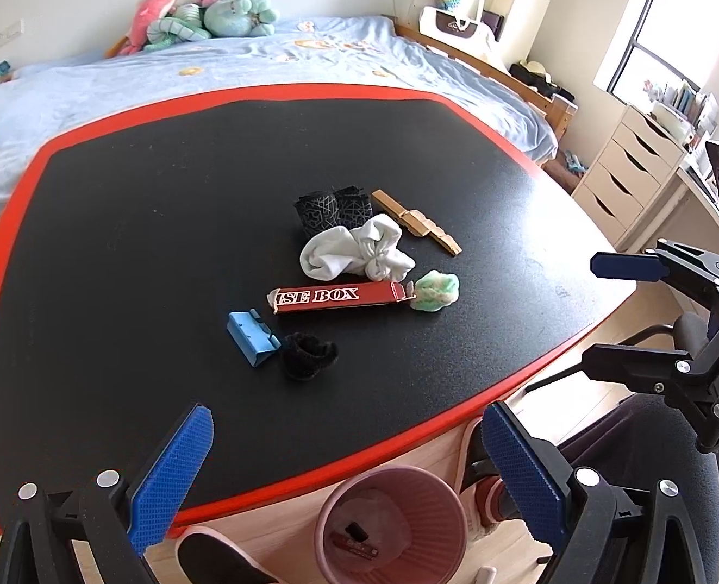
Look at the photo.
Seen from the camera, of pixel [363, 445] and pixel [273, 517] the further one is pixel [273, 517].
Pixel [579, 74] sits 147.4 centimetres from the camera.
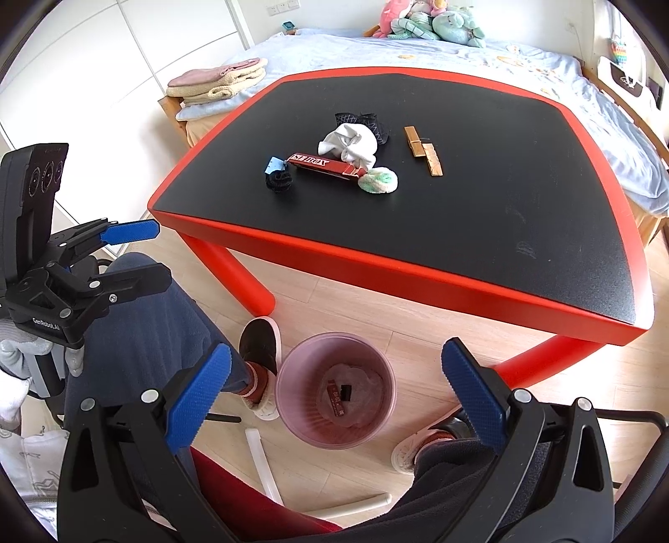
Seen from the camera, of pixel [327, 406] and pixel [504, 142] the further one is pixel [327, 406].
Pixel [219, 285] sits 83.9 centimetres from the camera.
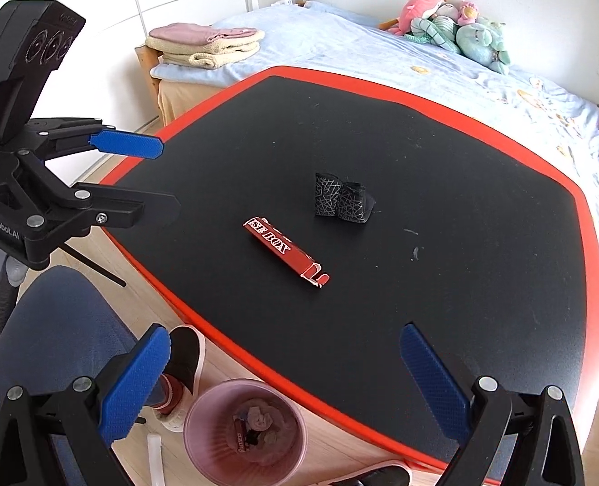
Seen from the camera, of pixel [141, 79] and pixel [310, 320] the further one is pixel [141, 79].
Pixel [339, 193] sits 26.1 centimetres from the camera.
